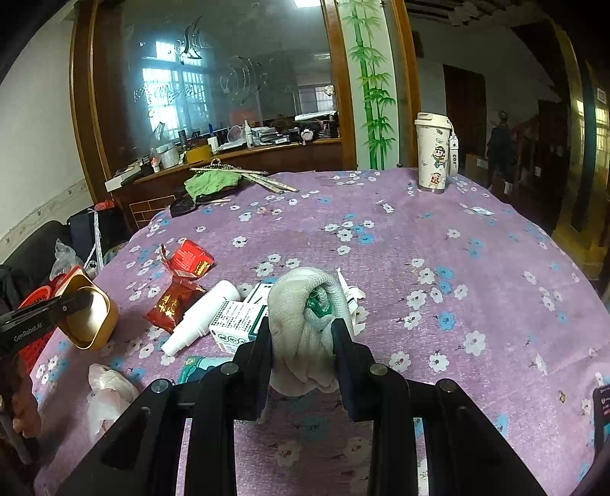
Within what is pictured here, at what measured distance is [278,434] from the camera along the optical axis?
131 millimetres

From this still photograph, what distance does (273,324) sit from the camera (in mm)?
110

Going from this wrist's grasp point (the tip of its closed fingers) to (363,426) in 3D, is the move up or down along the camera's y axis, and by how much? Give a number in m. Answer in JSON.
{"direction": "down", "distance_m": 0.076}

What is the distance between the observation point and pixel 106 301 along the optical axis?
0.172m

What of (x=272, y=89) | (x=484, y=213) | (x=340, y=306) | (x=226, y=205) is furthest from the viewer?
(x=272, y=89)

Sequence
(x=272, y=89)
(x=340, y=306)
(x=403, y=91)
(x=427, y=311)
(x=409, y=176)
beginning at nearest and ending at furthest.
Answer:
(x=340, y=306) → (x=427, y=311) → (x=409, y=176) → (x=403, y=91) → (x=272, y=89)

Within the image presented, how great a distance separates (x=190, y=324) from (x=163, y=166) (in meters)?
0.980

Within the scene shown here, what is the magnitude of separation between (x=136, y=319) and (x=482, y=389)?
372 millimetres

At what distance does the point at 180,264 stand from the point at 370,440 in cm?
32.0

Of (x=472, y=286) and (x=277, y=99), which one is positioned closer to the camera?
(x=472, y=286)

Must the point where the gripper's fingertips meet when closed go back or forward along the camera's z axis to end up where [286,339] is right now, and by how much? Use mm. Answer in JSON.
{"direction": "back", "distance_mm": 24}

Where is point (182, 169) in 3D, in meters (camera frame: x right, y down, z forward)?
(-0.473, -0.373, 0.796)

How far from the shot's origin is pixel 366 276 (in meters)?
0.263

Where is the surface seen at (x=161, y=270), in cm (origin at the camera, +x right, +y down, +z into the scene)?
(-22.1, 1.1, 32.5)

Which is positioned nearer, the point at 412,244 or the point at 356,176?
the point at 412,244

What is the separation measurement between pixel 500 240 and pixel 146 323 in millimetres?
521

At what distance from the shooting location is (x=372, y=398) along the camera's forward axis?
2.63 inches

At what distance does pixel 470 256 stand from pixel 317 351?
0.274m

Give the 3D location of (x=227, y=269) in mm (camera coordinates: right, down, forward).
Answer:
(-100, 8, 307)

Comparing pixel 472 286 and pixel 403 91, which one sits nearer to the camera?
pixel 472 286

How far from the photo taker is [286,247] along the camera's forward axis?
1.091 ft

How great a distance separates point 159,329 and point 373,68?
104.4cm

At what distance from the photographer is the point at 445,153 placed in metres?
0.410

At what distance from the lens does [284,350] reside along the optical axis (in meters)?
0.105

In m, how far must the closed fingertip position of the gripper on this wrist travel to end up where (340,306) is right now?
0.025

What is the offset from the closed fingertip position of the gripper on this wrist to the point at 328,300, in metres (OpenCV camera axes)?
(0.015, -0.015, 0.004)

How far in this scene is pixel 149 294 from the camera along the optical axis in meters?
0.276
